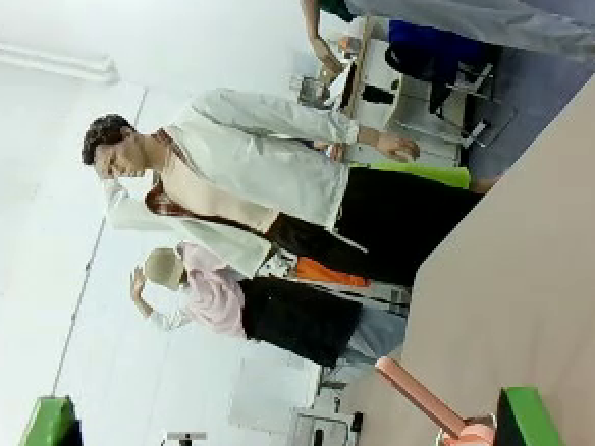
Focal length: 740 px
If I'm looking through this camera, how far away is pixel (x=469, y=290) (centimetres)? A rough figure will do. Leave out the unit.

98

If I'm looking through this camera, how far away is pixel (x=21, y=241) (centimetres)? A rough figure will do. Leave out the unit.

389

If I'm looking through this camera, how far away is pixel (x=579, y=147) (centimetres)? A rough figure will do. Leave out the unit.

72

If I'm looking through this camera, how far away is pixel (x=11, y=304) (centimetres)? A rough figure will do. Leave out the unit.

376

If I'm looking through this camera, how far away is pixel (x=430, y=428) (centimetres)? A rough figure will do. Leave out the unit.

100

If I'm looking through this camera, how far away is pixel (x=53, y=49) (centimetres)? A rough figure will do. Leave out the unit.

423

